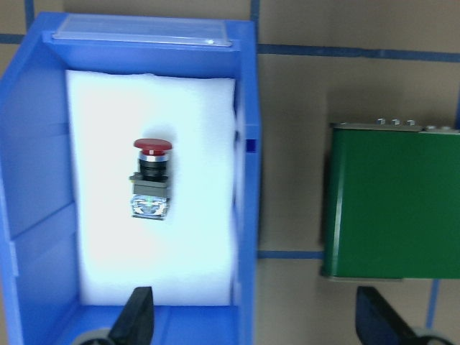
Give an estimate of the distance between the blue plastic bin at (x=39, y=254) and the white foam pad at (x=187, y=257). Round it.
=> 15 cm
